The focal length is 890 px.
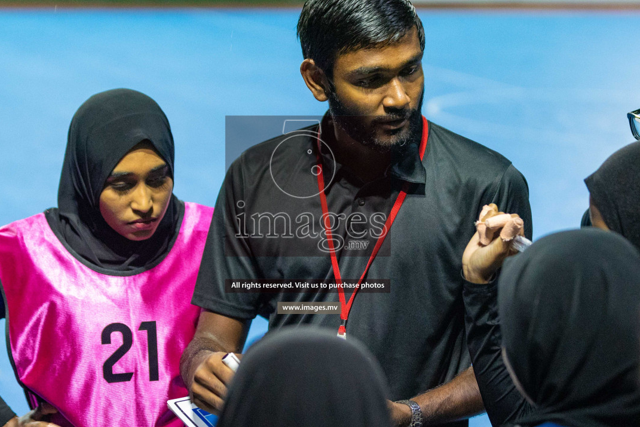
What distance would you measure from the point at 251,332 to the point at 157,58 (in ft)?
24.6

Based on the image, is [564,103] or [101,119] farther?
[564,103]

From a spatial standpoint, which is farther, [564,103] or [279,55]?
[279,55]

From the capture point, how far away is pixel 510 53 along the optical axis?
13.2m

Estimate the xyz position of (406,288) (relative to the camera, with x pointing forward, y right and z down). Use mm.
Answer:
(2417, 233, 203)

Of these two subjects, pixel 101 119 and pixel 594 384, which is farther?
pixel 101 119

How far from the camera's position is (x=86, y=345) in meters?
2.56

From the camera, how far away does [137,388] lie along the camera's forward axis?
257 centimetres

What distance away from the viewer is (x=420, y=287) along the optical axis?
241 centimetres

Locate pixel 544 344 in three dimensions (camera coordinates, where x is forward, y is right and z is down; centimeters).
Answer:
(163, 41, 24)

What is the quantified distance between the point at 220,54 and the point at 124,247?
10.00 meters

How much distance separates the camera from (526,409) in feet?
7.49

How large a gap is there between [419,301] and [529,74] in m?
10.1

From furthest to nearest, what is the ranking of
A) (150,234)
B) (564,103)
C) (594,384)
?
(564,103)
(150,234)
(594,384)

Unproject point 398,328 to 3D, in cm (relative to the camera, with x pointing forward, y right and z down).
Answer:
(241, 21, 31)

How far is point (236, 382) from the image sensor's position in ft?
4.67

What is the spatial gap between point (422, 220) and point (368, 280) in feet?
0.72

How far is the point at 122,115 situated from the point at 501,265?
1.23 metres

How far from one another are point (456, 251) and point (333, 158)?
1.45 ft

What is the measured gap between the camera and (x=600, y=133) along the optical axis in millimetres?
9159

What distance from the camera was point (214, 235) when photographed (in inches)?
98.0

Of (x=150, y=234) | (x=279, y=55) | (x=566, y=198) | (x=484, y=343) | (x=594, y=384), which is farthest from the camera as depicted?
(x=279, y=55)

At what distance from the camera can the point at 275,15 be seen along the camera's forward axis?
52.4 ft
